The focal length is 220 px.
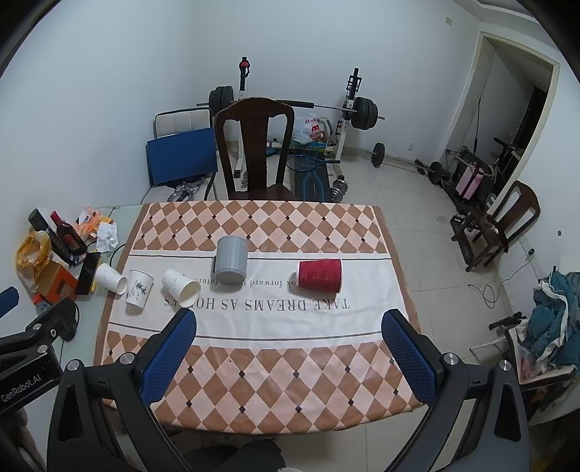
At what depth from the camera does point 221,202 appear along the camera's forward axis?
739mm

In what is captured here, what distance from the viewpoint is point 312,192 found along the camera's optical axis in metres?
1.746

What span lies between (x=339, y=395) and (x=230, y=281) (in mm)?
383

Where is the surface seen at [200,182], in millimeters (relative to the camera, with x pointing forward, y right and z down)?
(1263, -544, -393)

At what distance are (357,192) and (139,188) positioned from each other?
5.960 feet

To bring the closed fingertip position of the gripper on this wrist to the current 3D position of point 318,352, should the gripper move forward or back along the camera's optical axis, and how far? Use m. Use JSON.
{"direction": "forward", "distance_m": 0.343}

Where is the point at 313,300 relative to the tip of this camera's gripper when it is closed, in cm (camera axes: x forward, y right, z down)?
(42.4, 6.2, 10.1)

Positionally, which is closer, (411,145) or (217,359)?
(217,359)

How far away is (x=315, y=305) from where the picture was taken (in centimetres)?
54.6

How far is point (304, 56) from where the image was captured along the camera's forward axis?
154.3 cm

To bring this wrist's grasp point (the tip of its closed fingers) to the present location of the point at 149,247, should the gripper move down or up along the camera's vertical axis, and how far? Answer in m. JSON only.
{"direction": "up", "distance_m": 0.035}

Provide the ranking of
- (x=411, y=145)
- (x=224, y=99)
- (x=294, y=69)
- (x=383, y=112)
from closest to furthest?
1. (x=224, y=99)
2. (x=294, y=69)
3. (x=383, y=112)
4. (x=411, y=145)

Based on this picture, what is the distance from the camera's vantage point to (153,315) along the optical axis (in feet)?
1.571

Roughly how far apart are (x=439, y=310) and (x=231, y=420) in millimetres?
1540

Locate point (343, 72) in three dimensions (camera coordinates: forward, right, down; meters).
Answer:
(1.673, 0.547, -1.730)

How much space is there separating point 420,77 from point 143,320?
9.672 feet

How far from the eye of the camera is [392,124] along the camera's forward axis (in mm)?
2115

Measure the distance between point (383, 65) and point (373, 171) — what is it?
1.244m

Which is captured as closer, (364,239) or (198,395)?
(198,395)

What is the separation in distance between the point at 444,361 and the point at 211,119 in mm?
1492

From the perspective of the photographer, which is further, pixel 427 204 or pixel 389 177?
pixel 389 177

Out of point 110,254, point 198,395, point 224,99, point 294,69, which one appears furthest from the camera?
point 294,69

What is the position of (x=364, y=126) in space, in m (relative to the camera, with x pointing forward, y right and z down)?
(1.743, 0.689, -1.093)

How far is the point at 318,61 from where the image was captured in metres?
1.588

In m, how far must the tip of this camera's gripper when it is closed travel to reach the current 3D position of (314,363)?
0.403

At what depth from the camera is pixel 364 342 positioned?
0.491 meters

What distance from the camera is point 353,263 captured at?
0.633 meters
